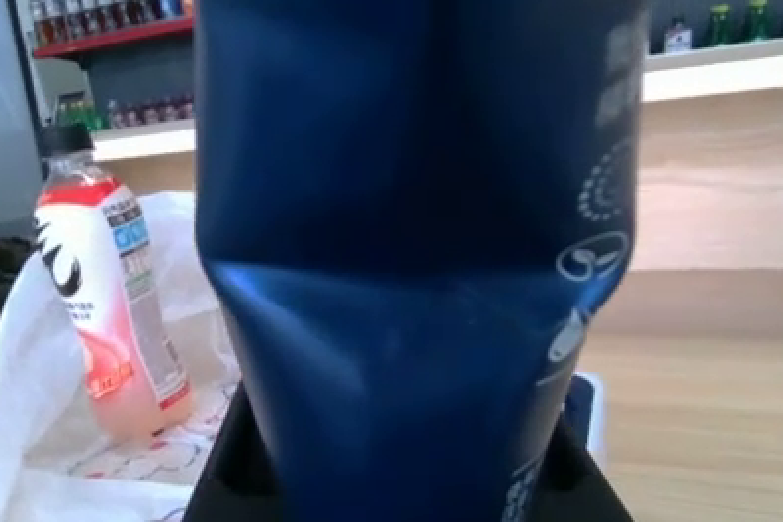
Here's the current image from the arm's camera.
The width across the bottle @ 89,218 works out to six centimetres.
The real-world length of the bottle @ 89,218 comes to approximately twenty-one centimetres.
